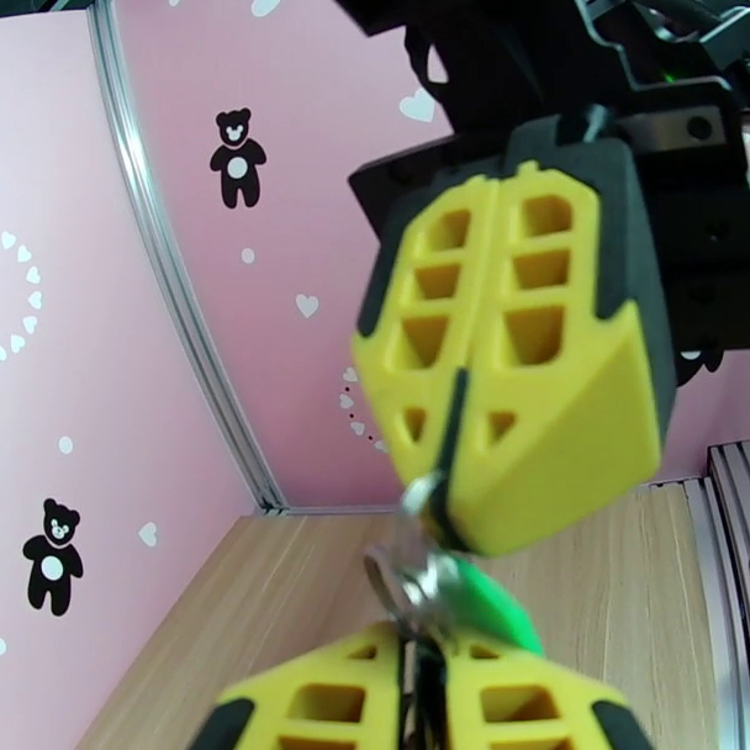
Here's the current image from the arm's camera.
Give the two-axis move, ignoring depth, that centers the gripper on the green key located at (485,607).
=> 7 mm to the right and 19 mm up
